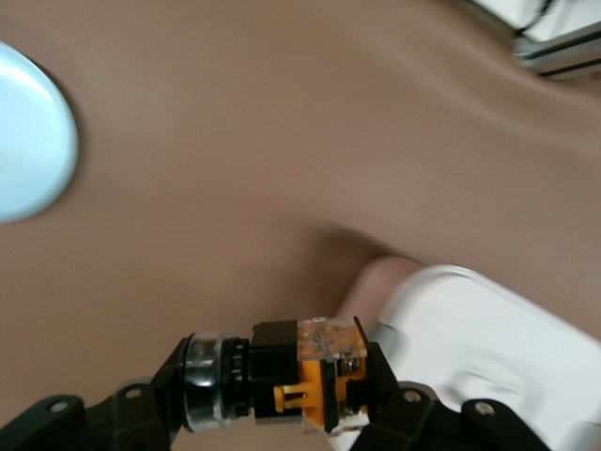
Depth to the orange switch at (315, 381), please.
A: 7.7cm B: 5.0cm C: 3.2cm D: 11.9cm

D

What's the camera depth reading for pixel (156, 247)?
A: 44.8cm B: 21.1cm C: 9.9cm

A

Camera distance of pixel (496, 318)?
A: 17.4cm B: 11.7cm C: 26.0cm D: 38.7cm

D

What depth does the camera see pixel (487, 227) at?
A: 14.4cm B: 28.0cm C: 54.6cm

C

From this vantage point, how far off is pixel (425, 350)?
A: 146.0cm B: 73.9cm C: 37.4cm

C

